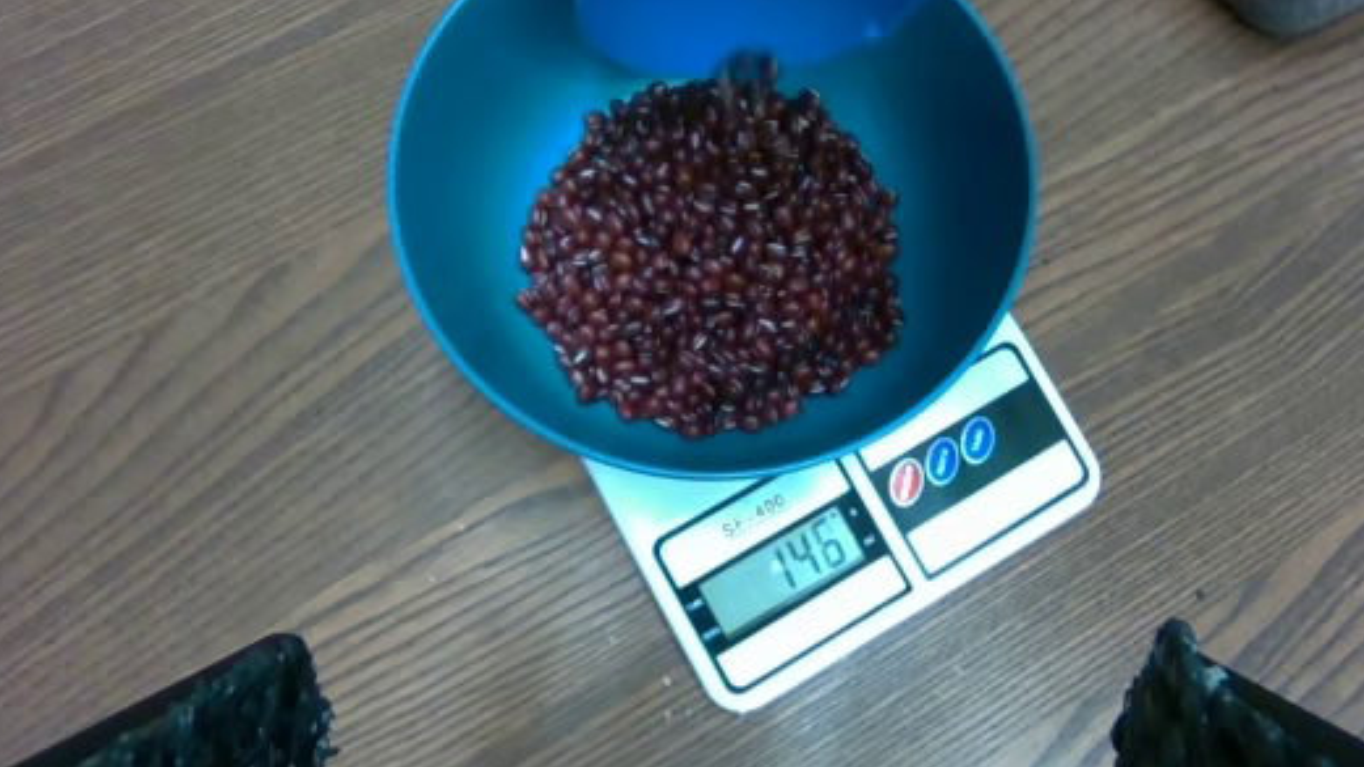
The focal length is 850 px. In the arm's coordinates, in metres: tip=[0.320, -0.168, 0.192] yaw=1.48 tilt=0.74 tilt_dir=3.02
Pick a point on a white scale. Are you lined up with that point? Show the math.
White scale: at (791, 561)
Going straight down, the gripper lands at: (716, 649)
Error right in the image ≈ 0.025 m
Error up in the image ≈ 0.028 m
Image right, in the arm's axes = (cos(yaw), sin(yaw)) = (cos(1.48), sin(1.48)) = (0.091, 0.996)
Image up, in the arm's axes = (-sin(yaw), cos(yaw)) = (-0.996, 0.091)
Move = error right * image right + error up * image up = 0.025 * (0.091, 0.996) + 0.028 * (-0.996, 0.091) = (-0.026, 0.027) m
Goal = tip + move = (0.320, -0.168) + (-0.026, 0.027) = (0.294, -0.141) m
Length of the move = sqrt((-0.026)^2 + 0.027^2) = 0.037 m
Lined up (within 0.02 m)? 0.037 >= 0.02, so no
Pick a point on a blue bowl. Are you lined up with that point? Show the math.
Blue bowl: at (506, 85)
Going straight down, the gripper lands at: (716, 649)
Error right in the image ≈ -0.066 m
Error up in the image ≈ 0.164 m
Image right, in the arm's axes = (cos(yaw), sin(yaw)) = (cos(1.48), sin(1.48)) = (0.091, 0.996)
Image up, in the arm's axes = (-sin(yaw), cos(yaw)) = (-0.996, 0.091)
Move = error right * image right + error up * image up = -0.066 * (0.091, 0.996) + 0.164 * (-0.996, 0.091) = (-0.169, -0.051) m
Goal = tip + move = (0.320, -0.168) + (-0.169, -0.051) = (0.151, -0.219) m
Length of the move = sqrt((-0.169)^2 + (-0.051)^2) = 0.177 m
Lined up (within 0.02 m)? 0.177 >= 0.02, so no
